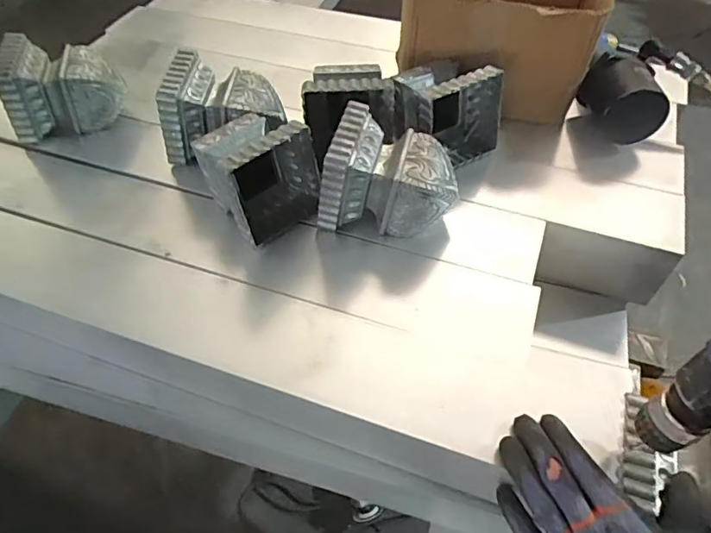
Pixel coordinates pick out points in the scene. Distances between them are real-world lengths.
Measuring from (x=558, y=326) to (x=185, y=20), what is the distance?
822mm

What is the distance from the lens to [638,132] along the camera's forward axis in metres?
0.626

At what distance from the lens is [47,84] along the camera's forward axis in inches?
26.41

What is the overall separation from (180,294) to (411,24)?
426 millimetres

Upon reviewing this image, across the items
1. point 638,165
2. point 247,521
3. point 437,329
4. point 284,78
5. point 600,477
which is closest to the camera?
point 600,477

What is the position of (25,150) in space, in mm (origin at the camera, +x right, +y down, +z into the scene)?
(-449, -158, 695)

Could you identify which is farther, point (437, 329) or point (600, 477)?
point (437, 329)

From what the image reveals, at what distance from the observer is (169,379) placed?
1.926ft

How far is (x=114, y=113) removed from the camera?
2.374ft

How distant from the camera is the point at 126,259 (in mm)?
580

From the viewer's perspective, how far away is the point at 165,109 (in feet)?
1.977

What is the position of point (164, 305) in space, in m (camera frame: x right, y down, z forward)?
(-0.199, 0.041, 0.533)

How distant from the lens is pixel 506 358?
506 millimetres

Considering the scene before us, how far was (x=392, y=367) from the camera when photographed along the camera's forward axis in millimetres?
490

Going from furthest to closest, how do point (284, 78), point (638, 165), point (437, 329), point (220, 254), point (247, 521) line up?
point (247, 521), point (284, 78), point (638, 165), point (220, 254), point (437, 329)

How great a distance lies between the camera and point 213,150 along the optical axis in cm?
56.2

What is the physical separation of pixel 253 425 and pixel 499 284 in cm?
30.6

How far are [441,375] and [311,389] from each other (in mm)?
124

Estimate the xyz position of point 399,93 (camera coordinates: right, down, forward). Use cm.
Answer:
(5.4, -21.3, 62.9)

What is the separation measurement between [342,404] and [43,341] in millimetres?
407

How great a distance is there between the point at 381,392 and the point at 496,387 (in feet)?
0.364

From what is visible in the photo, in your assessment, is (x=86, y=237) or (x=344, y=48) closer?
(x=86, y=237)

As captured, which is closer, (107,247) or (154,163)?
(107,247)
